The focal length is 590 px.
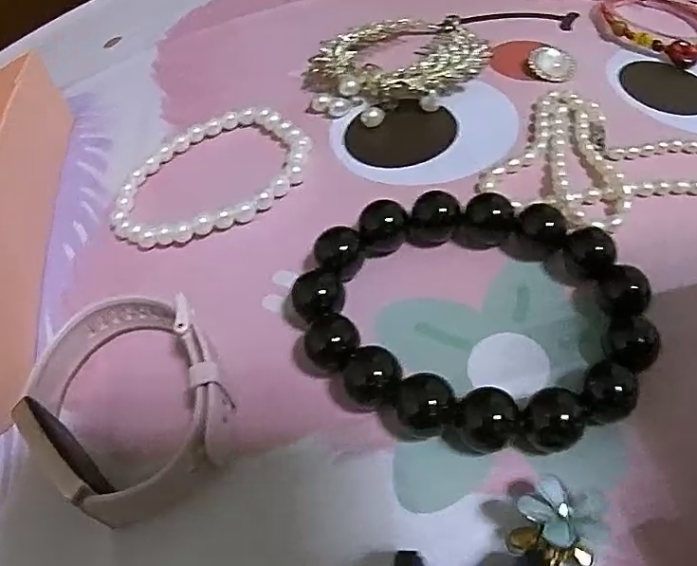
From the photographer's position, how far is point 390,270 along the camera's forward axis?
0.171 meters

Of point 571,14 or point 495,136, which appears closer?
point 495,136

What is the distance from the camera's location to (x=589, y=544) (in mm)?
113

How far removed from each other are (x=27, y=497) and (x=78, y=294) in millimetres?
74

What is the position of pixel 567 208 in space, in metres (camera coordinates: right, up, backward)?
(0.065, 0.025, -0.170)

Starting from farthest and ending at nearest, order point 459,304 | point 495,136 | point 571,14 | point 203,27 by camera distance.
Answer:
point 203,27 > point 571,14 > point 495,136 > point 459,304

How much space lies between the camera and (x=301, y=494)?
0.136 meters

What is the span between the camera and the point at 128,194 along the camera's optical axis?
0.217 metres

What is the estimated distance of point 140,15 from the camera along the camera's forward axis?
1.132 ft

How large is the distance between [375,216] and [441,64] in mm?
84

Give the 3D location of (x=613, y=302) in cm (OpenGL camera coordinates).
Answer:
(6.7, -0.3, -14.0)

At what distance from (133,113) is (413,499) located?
226 mm

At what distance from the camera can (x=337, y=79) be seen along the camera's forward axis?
0.742 feet

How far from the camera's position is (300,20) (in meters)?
0.284

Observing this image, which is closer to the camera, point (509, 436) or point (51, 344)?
point (509, 436)

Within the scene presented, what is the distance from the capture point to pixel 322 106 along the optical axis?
22.4cm

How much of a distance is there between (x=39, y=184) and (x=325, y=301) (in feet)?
0.510
